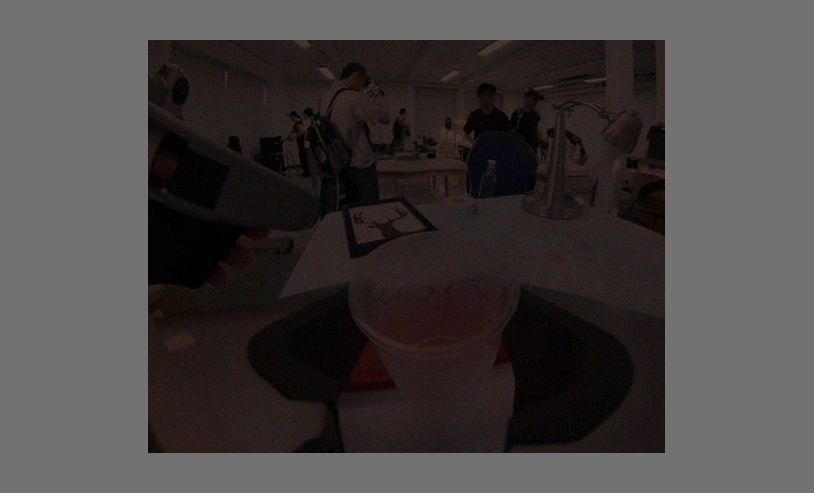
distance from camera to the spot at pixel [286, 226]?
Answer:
The photo places the spot at pixel [286, 226] at a depth of 0.105 m.
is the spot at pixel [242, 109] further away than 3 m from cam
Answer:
yes
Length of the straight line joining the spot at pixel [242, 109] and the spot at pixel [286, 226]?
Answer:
The distance from the spot at pixel [242, 109] to the spot at pixel [286, 226] is 5.986 m.
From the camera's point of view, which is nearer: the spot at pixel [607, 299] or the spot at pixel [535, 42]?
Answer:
Of the spot at pixel [607, 299] and the spot at pixel [535, 42], the camera is closer to the spot at pixel [607, 299].
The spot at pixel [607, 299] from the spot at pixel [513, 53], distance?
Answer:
The distance of the spot at pixel [607, 299] from the spot at pixel [513, 53] is about 4.797 m.
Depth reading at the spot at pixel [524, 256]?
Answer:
Looking through the camera, the spot at pixel [524, 256] is about 0.295 m away.
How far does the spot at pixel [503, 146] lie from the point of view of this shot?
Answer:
In this image, the depth of the spot at pixel [503, 146] is roughly 1.061 m.
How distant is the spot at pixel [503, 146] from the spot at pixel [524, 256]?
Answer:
From the spot at pixel [524, 256] to the spot at pixel [503, 146] it is 1.035 m.
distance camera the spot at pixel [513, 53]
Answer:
The z-distance from the camera to the spot at pixel [513, 53] is 2.698 m.
